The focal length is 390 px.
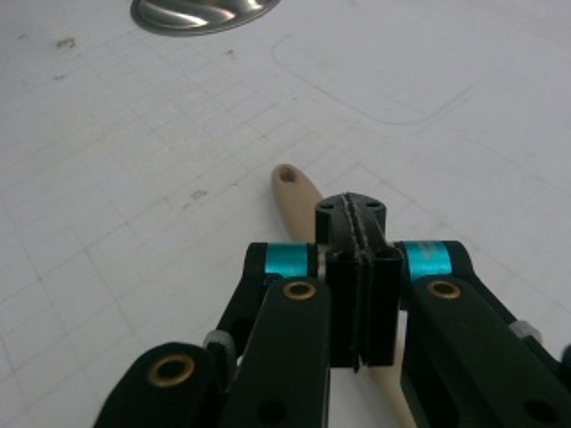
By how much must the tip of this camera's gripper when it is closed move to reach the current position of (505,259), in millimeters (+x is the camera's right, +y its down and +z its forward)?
(86, 15, 61)

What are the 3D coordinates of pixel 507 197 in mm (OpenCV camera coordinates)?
(115, -9, 193)

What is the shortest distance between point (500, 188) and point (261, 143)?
13.8 cm

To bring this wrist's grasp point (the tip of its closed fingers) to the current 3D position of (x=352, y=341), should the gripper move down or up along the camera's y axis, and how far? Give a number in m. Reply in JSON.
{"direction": "down", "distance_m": 0.018}

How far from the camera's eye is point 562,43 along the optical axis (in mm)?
265

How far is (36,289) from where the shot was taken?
0.20m

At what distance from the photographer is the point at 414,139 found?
226 mm

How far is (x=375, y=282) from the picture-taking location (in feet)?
0.23

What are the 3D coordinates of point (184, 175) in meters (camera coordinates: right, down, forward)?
(-0.059, -0.022, 0.231)

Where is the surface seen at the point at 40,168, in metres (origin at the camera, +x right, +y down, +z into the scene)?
(-0.154, -0.029, 0.251)

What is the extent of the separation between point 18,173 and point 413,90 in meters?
0.26

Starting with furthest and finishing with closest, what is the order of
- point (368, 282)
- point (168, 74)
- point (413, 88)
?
point (168, 74) → point (413, 88) → point (368, 282)

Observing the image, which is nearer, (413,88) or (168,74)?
(413,88)

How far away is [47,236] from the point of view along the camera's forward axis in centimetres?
21.6

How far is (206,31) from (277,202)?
0.673 ft

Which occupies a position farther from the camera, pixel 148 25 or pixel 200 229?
pixel 148 25

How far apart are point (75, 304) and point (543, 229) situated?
0.23 metres

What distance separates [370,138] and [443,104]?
5.6 centimetres

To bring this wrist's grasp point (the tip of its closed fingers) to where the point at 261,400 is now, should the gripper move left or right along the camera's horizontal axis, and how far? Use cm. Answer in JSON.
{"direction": "left", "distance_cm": 1.8}

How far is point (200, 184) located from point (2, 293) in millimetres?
110

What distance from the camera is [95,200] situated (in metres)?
0.23

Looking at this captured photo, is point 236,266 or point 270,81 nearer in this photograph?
point 236,266

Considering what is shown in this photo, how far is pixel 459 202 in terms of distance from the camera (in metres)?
0.20

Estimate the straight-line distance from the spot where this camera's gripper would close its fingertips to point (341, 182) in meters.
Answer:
0.11

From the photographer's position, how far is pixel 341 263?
72 mm

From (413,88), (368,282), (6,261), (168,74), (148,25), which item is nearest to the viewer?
(368,282)

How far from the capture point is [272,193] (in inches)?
8.44
